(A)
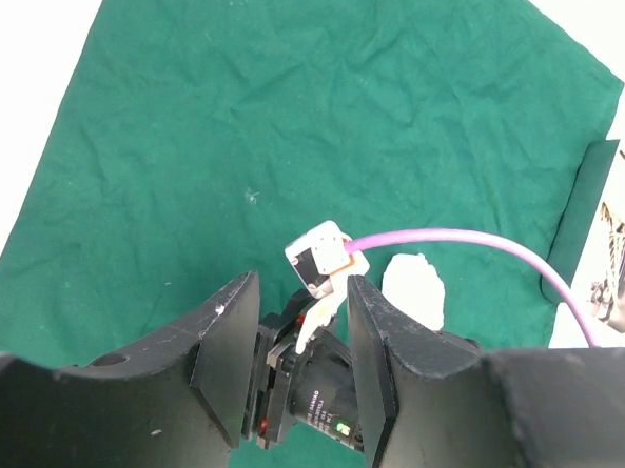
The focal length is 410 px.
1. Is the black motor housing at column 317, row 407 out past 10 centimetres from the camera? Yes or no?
yes
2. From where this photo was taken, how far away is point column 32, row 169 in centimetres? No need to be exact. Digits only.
30
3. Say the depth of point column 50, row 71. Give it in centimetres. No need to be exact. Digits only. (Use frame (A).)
30
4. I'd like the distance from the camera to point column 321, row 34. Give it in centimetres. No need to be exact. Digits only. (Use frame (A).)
38
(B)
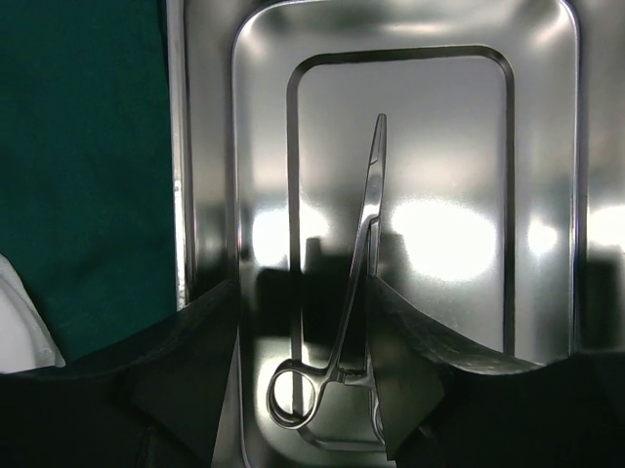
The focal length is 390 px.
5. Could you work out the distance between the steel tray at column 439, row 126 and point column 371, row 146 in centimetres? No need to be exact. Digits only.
3
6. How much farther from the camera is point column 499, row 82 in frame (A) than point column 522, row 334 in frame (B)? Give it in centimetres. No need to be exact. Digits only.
31
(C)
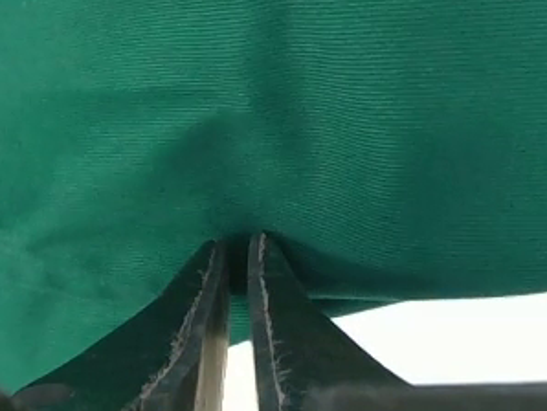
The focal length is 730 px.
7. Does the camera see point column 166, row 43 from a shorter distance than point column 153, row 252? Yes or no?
yes
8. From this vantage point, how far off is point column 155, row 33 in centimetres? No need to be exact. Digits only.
14
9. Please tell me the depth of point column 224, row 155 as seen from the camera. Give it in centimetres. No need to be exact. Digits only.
15
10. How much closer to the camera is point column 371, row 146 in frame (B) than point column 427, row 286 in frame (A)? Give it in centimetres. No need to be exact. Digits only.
26
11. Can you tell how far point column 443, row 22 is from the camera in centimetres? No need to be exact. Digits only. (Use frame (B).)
15
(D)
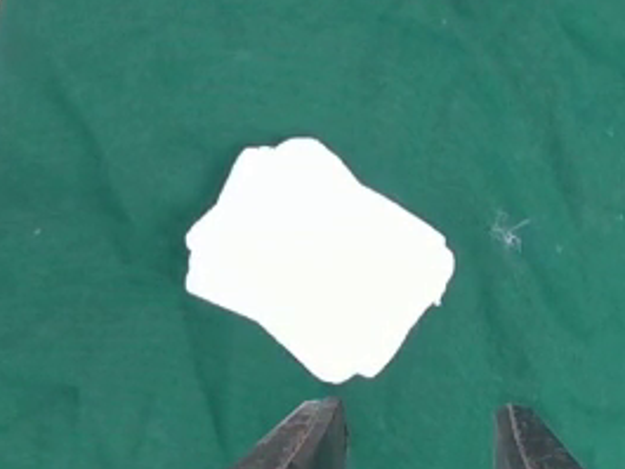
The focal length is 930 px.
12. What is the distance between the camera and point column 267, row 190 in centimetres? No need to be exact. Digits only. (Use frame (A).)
37
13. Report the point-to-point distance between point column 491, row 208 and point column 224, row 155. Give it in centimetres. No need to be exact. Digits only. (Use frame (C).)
5
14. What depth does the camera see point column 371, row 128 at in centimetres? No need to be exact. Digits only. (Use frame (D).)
28
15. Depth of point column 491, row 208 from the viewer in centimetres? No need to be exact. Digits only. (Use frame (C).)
13
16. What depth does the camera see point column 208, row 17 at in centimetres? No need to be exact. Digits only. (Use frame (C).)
14
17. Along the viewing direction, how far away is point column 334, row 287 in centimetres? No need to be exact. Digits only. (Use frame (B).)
17
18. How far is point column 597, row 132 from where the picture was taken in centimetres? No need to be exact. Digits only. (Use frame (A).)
54
